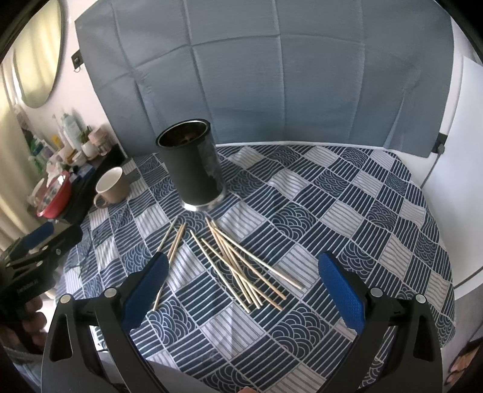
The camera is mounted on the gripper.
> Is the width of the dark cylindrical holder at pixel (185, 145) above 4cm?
yes
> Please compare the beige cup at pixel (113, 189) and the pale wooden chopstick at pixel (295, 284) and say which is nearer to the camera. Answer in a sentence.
Comparing the beige cup at pixel (113, 189) and the pale wooden chopstick at pixel (295, 284), the smaller distance from the camera belongs to the pale wooden chopstick.
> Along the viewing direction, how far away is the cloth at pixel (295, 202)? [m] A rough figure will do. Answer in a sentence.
Measured from the camera, the cloth at pixel (295, 202) is 0.39m away.
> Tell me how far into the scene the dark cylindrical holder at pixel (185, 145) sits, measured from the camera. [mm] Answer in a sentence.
The dark cylindrical holder at pixel (185, 145) is at a depth of 291mm.
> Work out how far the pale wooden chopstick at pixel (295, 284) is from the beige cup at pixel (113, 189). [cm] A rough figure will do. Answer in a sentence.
From the pale wooden chopstick at pixel (295, 284) to the beige cup at pixel (113, 189) it is 49cm.
